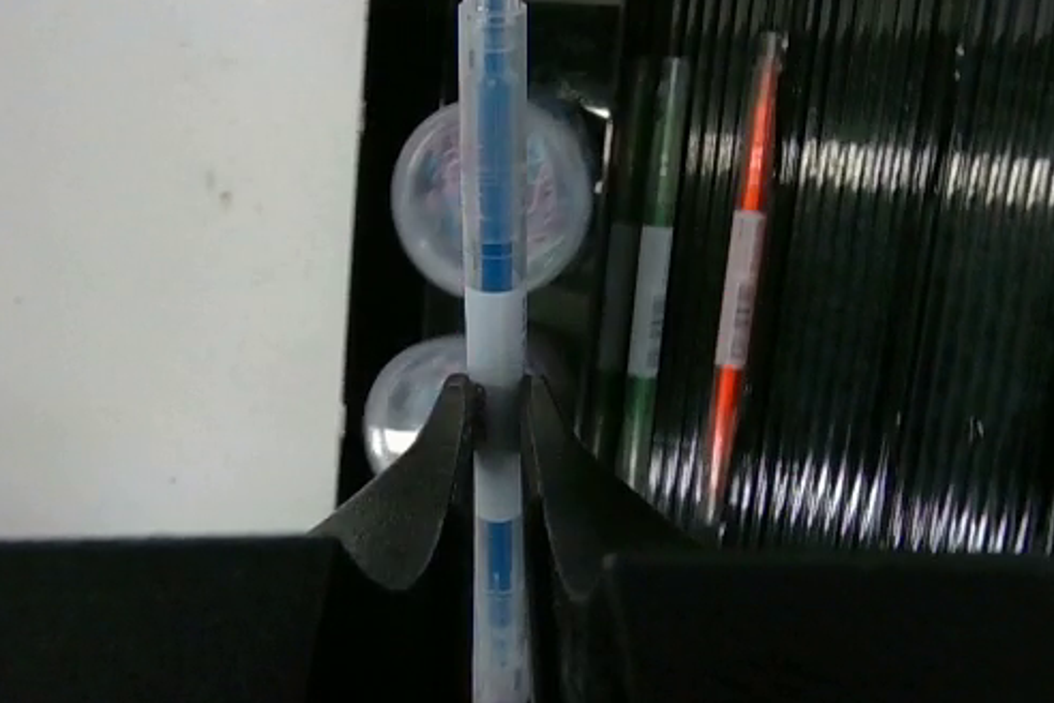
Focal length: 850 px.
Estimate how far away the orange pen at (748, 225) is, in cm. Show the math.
Real size ≈ 15.2 cm
Edges: (711, 524), (772, 32)
Size in the image = √((772 - 711)² + (524 - 32)²) = 496 px
Distance = focal length × real size / size in the image = 850 × 15.2 / 496 = 26.0 cm
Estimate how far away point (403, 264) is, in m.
0.28
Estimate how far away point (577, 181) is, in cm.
23.4
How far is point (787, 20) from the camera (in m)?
0.25
